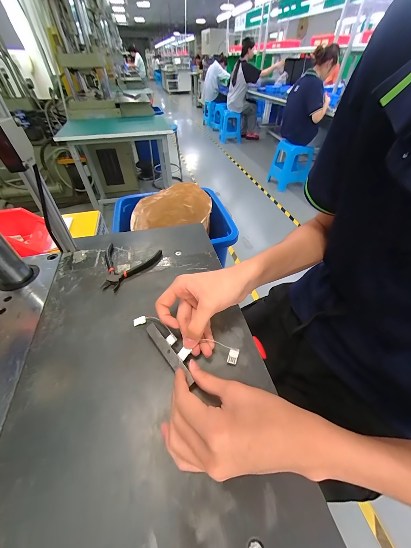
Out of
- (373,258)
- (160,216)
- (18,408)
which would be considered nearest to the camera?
(18,408)

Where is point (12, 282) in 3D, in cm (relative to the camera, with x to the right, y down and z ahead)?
(-33.0, 1.5, 36.0)

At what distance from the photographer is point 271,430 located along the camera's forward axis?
0.180 meters

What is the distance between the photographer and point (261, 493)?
192 mm

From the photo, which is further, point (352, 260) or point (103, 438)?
point (352, 260)

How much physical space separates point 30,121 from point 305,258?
2548 millimetres

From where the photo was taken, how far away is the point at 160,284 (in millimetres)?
362

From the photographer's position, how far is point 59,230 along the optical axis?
15.14 inches

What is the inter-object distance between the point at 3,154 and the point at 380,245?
0.478 m

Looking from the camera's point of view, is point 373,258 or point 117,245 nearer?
point 373,258

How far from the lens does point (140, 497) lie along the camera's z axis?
0.626 ft

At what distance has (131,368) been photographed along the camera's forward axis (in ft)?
0.880

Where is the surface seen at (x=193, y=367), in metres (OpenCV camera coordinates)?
(-0.015, 0.109, 0.246)

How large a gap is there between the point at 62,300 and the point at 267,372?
0.325 m

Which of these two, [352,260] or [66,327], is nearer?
[66,327]

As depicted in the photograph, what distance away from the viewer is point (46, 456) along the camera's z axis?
0.205 metres

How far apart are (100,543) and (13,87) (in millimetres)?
2448

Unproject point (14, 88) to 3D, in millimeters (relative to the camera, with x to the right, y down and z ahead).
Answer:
(-1413, -1369, 1558)

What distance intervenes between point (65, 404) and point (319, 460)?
0.260 meters

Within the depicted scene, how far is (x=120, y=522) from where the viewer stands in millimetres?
180

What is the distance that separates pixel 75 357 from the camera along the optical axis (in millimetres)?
275

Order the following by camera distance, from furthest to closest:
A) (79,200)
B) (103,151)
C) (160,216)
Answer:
(79,200) > (103,151) > (160,216)

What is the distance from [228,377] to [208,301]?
10.0 centimetres
